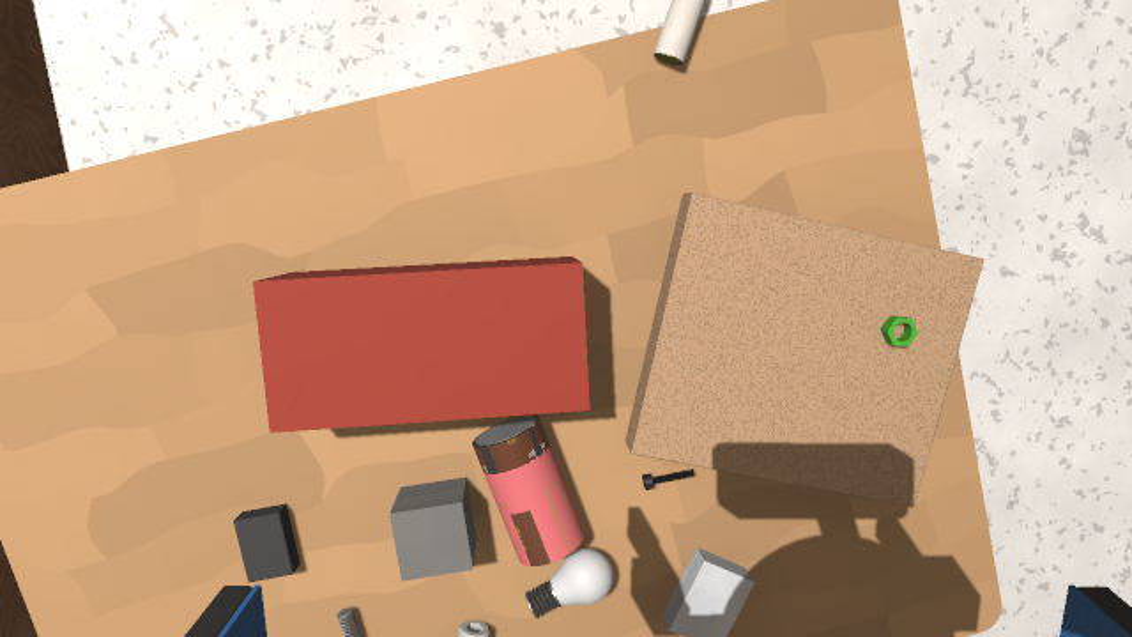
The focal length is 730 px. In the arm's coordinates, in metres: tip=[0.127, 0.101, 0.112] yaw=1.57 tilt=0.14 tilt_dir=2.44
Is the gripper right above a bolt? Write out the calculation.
Bolt: at (665, 478)
Where the gripper would land: (557, 347)
Error right in the picture ~ 0.056 m
Error up in the picture ~ -0.074 m
Picture right, in the arm's axes = (cos(yaw), sin(yaw)) = (cos(1.57), sin(1.57)) = (0.001, 1.000)
Picture up, in the arm's axes = (-sin(yaw), cos(yaw)) = (-1.000, 0.001)
Move = error right * picture right + error up * picture up = 0.056 * (0.001, 1.000) + (-0.074) * (-1.000, 0.001) = (0.074, 0.056) m
Goal = tip + move = (0.127, 0.101) + (0.074, 0.056) = (0.201, 0.157) m
Distance to move = sqrt(0.074**2 + 0.056**2) = 0.093 m
Lined up (within 0.02 m)? 0.093 >= 0.02, so no
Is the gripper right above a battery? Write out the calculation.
Battery: at (529, 491)
Where the gripper would land: (557, 347)
Error right in the picture ~ -0.011 m
Error up in the picture ~ -0.068 m
Picture right, in the arm's axes = (cos(yaw), sin(yaw)) = (cos(1.57), sin(1.57)) = (0.001, 1.000)
Picture up, in the arm's axes = (-sin(yaw), cos(yaw)) = (-1.000, 0.001)
Move = error right * picture right + error up * picture up = -0.011 * (0.001, 1.000) + (-0.068) * (-1.000, 0.001) = (0.068, -0.011) m
Goal = tip + move = (0.127, 0.101) + (0.068, -0.011) = (0.195, 0.090) m
Distance to move = sqrt(0.068**2 + (-0.011)**2) = 0.069 m
Lined up (within 0.02 m)? 0.069 >= 0.02, so no
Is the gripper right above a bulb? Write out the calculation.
Bulb: at (573, 583)
Where the gripper would land: (557, 347)
Error right in the picture ~ 0.009 m
Error up in the picture ~ -0.117 m
Picture right, in the arm's axes = (cos(yaw), sin(yaw)) = (cos(1.57), sin(1.57)) = (0.001, 1.000)
Picture up, in the arm's axes = (-sin(yaw), cos(yaw)) = (-1.000, 0.001)
Move = error right * picture right + error up * picture up = 0.009 * (0.001, 1.000) + (-0.117) * (-1.000, 0.001) = (0.117, 0.009) m
Goal = tip + move = (0.127, 0.101) + (0.117, 0.009) = (0.244, 0.110) m
Distance to move = sqrt(0.117**2 + 0.009**2) = 0.117 m
Lined up (within 0.02 m)? 0.117 >= 0.02, so no
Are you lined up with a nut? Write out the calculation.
Nut: at (904, 337)
Where the gripper would land: (557, 347)
Error right in the picture ~ 0.162 m
Error up in the picture ~ -0.004 m
Picture right, in the arm's axes = (cos(yaw), sin(yaw)) = (cos(1.57), sin(1.57)) = (0.001, 1.000)
Picture up, in the arm's axes = (-sin(yaw), cos(yaw)) = (-1.000, 0.001)
Move = error right * picture right + error up * picture up = 0.162 * (0.001, 1.000) + (-0.004) * (-1.000, 0.001) = (0.004, 0.162) m
Goal = tip + move = (0.127, 0.101) + (0.004, 0.162) = (0.131, 0.263) m
Distance to move = sqrt(0.004**2 + 0.162**2) = 0.162 m
Lined up (within 0.02 m)? 0.162 >= 0.02, so no
